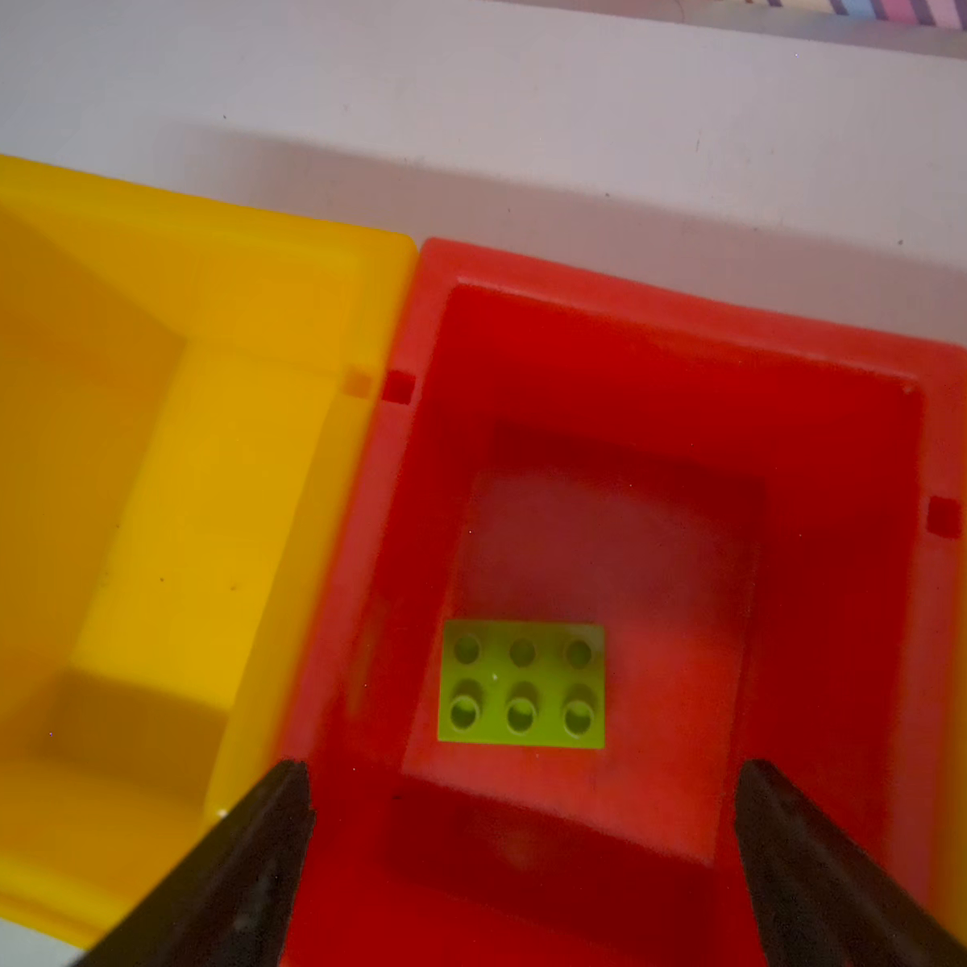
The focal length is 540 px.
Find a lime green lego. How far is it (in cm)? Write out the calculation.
Location: (521, 682)
Edges: (440, 679), (604, 687)
Size in the image = sqrt((604 - 440)^2 + (687 - 679)^2) = 164 px
True size: about 4.7 cm
Depth = focal length * true size / size in the image = 540 * 4.7 / 164 = 15.5 cm
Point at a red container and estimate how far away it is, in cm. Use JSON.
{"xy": [671, 468], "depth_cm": 18.5}
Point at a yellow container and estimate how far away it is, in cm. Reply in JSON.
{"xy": [59, 535], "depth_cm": 17.7}
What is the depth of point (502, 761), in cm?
17.1
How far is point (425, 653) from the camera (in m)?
0.171
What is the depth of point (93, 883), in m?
0.138
